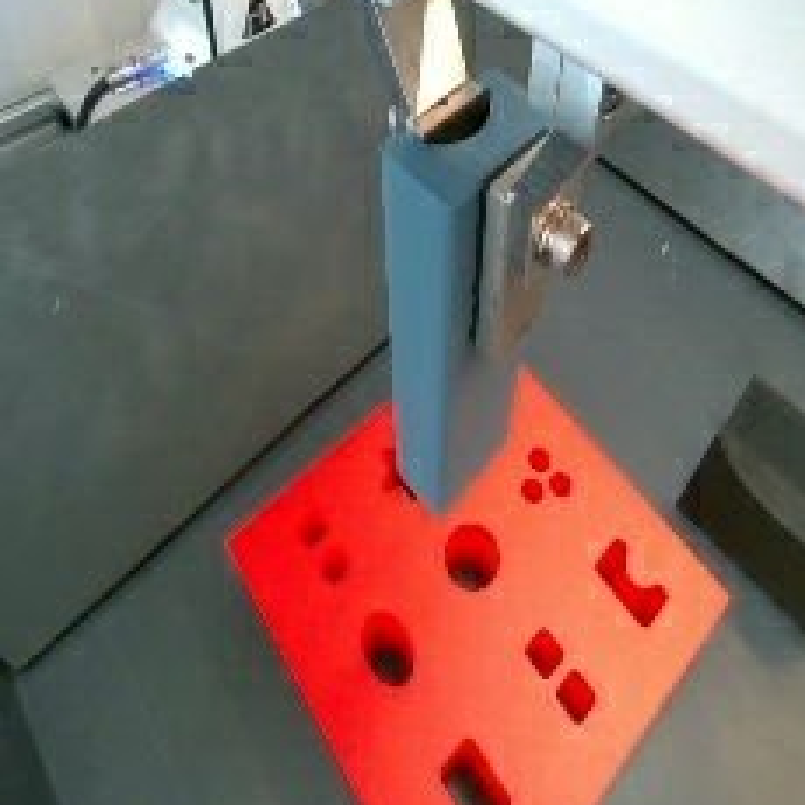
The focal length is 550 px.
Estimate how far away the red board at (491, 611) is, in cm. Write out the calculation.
True size ≈ 22.9 cm
Edge pixels: (334, 747), (634, 490)
Apparent size = √((634 - 334)² + (747 - 490)²) = 395 px
Depth = focal length × true size / apparent size = 550 × 22.9 / 395 = 31.9 cm
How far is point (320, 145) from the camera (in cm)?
43.5
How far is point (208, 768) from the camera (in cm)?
33.5
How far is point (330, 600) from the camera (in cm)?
33.5
